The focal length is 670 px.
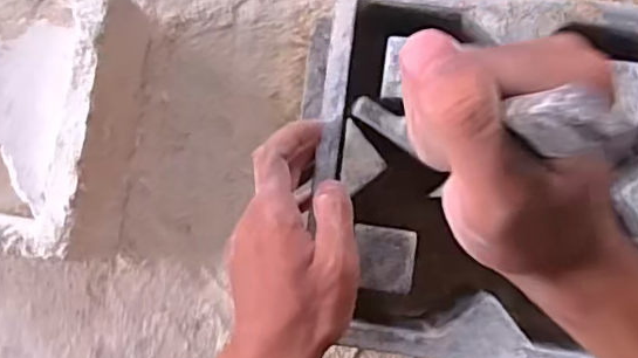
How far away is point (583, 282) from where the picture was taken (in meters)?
0.243

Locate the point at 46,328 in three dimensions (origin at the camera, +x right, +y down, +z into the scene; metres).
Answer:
(-0.225, 0.122, 0.533)

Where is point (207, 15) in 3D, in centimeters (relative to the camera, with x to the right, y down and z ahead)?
(-9.4, -13.6, 55.1)

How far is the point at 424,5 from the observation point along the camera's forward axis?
1.379ft

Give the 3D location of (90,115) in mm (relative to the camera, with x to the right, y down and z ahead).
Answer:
(-157, -44, 447)

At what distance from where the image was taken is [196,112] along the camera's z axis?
55.1 cm

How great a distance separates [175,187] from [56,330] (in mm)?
151

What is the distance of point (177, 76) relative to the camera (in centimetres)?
54.8

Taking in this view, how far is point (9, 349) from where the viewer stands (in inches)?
21.01

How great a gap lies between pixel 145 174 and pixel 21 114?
0.372ft

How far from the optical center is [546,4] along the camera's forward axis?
420 millimetres

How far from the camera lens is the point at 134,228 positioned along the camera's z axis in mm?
539

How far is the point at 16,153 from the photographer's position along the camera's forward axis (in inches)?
17.88

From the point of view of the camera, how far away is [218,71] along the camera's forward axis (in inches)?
21.78
